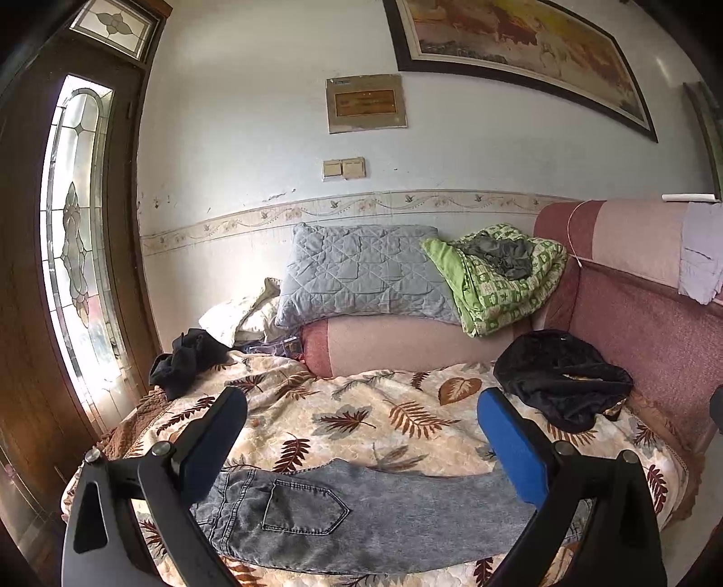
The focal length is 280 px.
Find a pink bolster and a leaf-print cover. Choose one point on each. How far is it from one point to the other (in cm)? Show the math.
Pink bolster: at (398, 343), depth ~ 86.9 cm
Leaf-print cover: at (362, 416), depth ~ 64.9 cm
Gap across the image ~ 19.3 cm
Depth gap = 86.9 - 64.9 = 22.0 cm
Total distance = sqrt(gap across the image**2 + depth gap**2) = sqrt(19.3**2 + 22.0**2) = 29.3 cm
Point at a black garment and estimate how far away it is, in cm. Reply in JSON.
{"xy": [561, 379], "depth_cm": 55.2}
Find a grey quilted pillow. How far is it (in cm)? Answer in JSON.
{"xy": [362, 276], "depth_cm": 87.4}
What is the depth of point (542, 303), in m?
0.80
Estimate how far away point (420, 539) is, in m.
0.30
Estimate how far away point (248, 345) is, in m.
0.91
